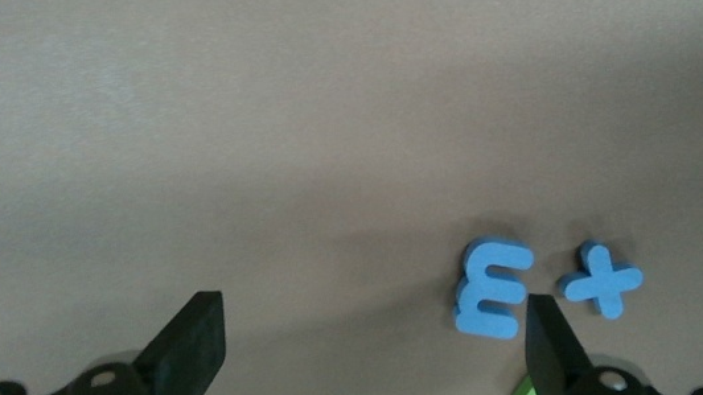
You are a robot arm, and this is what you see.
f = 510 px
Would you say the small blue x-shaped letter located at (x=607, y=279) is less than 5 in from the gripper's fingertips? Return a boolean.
True
